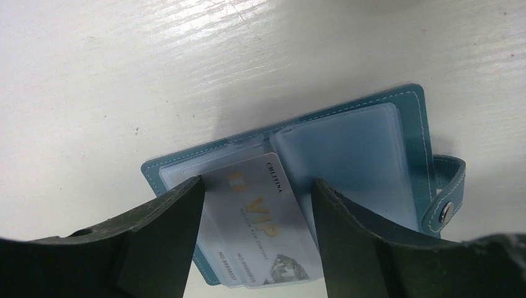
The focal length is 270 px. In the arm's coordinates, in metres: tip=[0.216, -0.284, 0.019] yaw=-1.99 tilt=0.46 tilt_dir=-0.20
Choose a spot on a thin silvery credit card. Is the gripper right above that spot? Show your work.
Thin silvery credit card: pixel (252, 214)
Spot straight below the gripper: (258, 182)
Error right in the picture ≈ -0.003 m
Error up in the picture ≈ -0.020 m
Picture right, in the arm's axes = (cos(yaw), sin(yaw)) = (cos(-1.99), sin(-1.99)) = (-0.407, -0.913)
Picture up, in the arm's axes = (-sin(yaw), cos(yaw)) = (0.913, -0.407)
Move = error right × picture right + error up × picture up = -0.003 × (-0.407, -0.913) + (-0.020) × (0.913, -0.407) = (-0.017, 0.011) m
New position = tip + move = (0.216, -0.284) + (-0.017, 0.011) = (0.199, -0.273) m
Length of the move = √((-0.017)² + 0.011²) = 0.02025 m
Lined up (within 0.02 m)? 0.02025 ≥ 0.02, so no
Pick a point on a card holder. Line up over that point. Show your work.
Card holder: pixel (356, 145)
Spot straight below the gripper: (258, 182)
Error right in the picture ≈ 0.051 m
Error up in the picture ≈ 0.023 m
Picture right, in the arm's axes = (cos(yaw), sin(yaw)) = (cos(-1.99), sin(-1.99)) = (-0.407, -0.913)
Picture up, in the arm's axes = (-sin(yaw), cos(yaw)) = (0.913, -0.407)
Move = error right × picture right + error up × picture up = 0.051 × (-0.407, -0.913) + 0.023 × (0.913, -0.407) = (0.000, -0.056) m
New position = tip + move = (0.216, -0.284) + (0.000, -0.056) = (0.216, -0.340) m
Length of the move = √(0.000² + (-0.056)²) = 0.056 m
Lined up before the move (within 0.02 m)? 0.056 ≥ 0.02, so no
